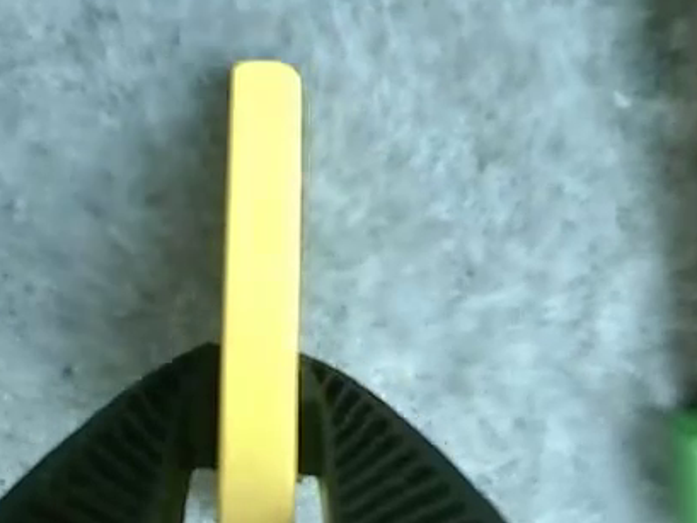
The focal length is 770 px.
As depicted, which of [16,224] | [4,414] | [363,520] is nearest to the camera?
[363,520]

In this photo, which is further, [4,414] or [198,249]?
[4,414]

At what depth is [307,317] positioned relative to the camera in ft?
0.413

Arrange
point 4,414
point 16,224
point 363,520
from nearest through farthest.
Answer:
point 363,520 → point 16,224 → point 4,414

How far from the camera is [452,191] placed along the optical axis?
4.41 inches

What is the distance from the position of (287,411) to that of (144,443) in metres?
0.019

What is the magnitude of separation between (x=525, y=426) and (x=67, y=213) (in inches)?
3.35

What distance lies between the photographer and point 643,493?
0.480 ft

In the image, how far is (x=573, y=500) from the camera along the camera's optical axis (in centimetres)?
14.8

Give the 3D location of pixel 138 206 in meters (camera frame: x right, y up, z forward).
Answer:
(-0.032, 0.008, 0.115)

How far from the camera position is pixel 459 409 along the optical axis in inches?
5.32

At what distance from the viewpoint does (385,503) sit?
9.2 cm

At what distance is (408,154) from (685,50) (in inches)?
1.48

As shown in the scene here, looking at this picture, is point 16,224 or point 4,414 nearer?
point 16,224

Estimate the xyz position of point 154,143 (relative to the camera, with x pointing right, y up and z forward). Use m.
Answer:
(-0.028, 0.017, 0.109)

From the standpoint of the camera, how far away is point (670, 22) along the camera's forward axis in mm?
99

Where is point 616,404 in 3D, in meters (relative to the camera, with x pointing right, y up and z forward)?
(0.045, -0.024, 0.134)

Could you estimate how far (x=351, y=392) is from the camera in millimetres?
111

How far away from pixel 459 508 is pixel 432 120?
0.165ft

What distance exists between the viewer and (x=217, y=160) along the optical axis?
111 mm

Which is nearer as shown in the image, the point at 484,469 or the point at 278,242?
the point at 278,242

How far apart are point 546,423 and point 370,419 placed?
0.145 feet
